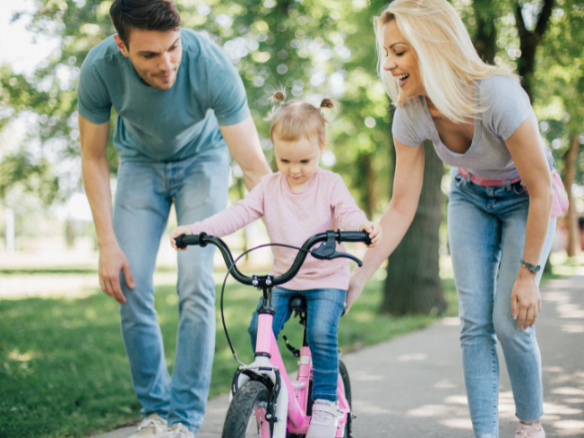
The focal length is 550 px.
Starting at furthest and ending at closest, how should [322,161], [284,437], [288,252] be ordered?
1. [322,161]
2. [288,252]
3. [284,437]

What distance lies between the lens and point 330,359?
2.34 meters

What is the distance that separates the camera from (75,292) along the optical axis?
10918 mm

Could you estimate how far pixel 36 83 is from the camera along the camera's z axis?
10049 millimetres

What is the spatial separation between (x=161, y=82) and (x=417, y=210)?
5.41 meters

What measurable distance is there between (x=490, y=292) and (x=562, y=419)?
118cm

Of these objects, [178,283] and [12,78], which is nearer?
[178,283]

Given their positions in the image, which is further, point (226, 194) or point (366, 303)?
point (366, 303)

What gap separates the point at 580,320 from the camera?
6769 millimetres

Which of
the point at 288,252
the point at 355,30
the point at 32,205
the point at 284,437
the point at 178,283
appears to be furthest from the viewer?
the point at 32,205

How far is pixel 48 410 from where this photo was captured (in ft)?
11.0

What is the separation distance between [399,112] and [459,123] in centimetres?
29

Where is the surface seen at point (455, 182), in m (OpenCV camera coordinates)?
(0.82, -0.19, 2.77)

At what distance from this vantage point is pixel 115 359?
4945 mm

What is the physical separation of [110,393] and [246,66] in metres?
8.01

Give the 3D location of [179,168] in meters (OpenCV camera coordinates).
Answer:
(-0.63, -0.28, 3.06)

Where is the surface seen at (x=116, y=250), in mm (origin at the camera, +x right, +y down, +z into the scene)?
(-905, 162, 2842)

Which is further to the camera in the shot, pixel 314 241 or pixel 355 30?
pixel 355 30

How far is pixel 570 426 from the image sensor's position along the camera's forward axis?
3001mm

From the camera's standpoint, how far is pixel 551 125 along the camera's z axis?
17961 mm

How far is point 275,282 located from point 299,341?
3951 mm

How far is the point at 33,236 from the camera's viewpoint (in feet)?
230

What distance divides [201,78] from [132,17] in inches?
18.0
